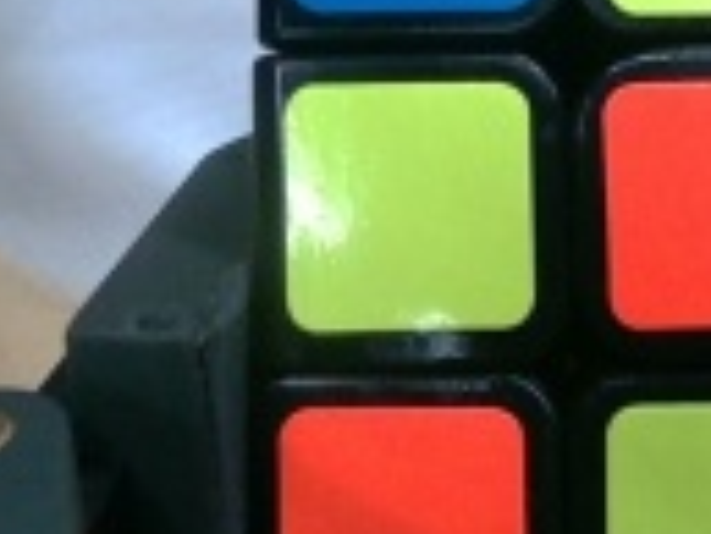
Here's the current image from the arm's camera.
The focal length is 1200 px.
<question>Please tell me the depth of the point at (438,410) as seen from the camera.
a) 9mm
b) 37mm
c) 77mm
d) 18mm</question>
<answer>c)</answer>
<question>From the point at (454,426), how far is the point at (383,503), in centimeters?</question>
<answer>0.7cm</answer>
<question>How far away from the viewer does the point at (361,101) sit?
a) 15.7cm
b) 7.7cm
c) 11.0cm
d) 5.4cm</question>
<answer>b)</answer>
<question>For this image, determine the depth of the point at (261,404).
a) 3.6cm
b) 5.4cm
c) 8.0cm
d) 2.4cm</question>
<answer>c)</answer>
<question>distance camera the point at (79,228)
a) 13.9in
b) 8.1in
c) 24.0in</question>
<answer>b)</answer>
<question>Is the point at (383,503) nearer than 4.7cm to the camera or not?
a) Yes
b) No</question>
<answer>b)</answer>
